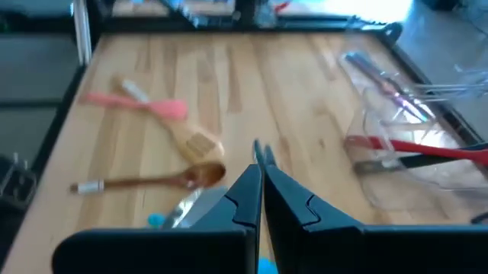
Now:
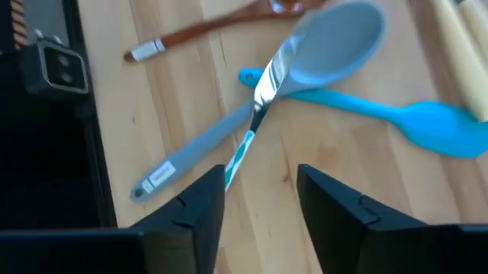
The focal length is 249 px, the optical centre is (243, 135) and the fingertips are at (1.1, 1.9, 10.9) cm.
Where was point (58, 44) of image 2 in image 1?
[24, 169]
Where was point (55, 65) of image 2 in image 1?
[14, 182]
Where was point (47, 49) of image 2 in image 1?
[15, 171]
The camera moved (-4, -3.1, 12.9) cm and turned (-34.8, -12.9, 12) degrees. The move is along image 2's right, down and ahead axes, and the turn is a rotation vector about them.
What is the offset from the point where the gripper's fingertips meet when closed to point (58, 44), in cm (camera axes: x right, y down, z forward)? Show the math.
In image 1: (24, 169)
Lens distortion: small
Without the rotation = (24, 169) rotated by (34.8, 12.9, -12) degrees = (95, 54)
Disparity in x = 95 - 58 = 37 px
Pixels from centre = 95 - 243 = -148 px
Depth = (focal length * move right - pixels from centre * move ahead) / disparity = (249 * (-4) - (-148) * 12.9) / 37 = (-996 - (-1909.2)) / 37 = 913.2 / 37 = 24.7 cm
Right of the camera ≈ -18.6 cm
Down from the camera ≈ -9.1 cm
From the fingertips = (right, down, depth) - fingertips = (-18.6, -9.1, 24.7) - (1.1, 1.9, 10.9) = (-19.7, -11.0, 13.8) cm
If I closed now, would that point be between the fingertips? no
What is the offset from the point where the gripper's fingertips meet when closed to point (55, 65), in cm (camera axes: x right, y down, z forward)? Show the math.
In image 1: (14, 182)
Lens distortion: small
Without the rotation = (14, 182) rotated by (34.8, 12.9, -12) degrees = (95, 67)
Disparity in x = 95 - 55 = 40 px
Pixels from centre = 95 - 243 = -148 px
Depth = (focal length * move right - pixels from centre * move ahead) / disparity = (249 * (-4) - (-148) * 12.9) / 40 = (-996 - (-1909.2)) / 40 = 913.2 / 40 = 22.8 cm
Right of the camera ≈ -17.4 cm
Down from the camera ≈ -6.6 cm
From the fingertips = (right, down, depth) - fingertips = (-17.4, -6.6, 22.8) - (1.1, 1.9, 10.9) = (-18.5, -8.5, 11.9) cm
If I closed now, would that point be between the fingertips? no
